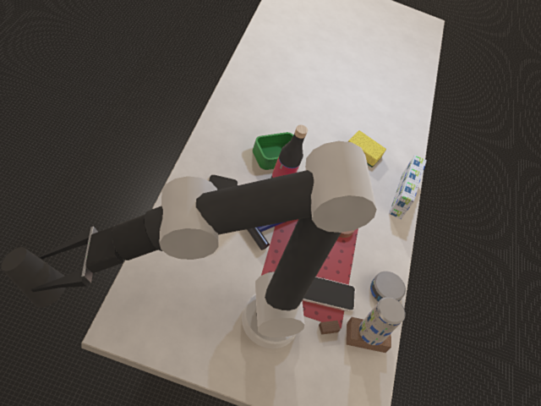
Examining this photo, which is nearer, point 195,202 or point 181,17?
point 195,202

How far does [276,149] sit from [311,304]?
0.495 metres

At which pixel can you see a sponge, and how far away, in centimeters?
(368, 147), 176.0 centimeters

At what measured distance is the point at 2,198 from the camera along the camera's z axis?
2.174m

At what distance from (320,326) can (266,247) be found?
0.798 feet

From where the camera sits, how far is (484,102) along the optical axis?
3.225 m

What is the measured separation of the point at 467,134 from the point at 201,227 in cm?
236.1

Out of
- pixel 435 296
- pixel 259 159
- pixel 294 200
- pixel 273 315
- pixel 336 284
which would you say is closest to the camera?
pixel 294 200

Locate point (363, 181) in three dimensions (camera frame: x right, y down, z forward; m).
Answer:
(0.148, -0.034, 0.933)

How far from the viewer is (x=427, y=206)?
8.725 feet

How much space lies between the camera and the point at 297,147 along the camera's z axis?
1489 mm

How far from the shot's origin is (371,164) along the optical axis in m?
1.758

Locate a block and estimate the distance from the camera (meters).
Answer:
[329,327], 1.395 meters

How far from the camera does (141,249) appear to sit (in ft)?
3.472

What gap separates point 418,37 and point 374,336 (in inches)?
52.52

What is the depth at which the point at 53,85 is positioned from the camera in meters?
2.558

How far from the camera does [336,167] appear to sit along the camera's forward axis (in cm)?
93.6

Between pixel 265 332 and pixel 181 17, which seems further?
pixel 181 17

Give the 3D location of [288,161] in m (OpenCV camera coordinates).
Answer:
(0.047, -0.108, 1.512)
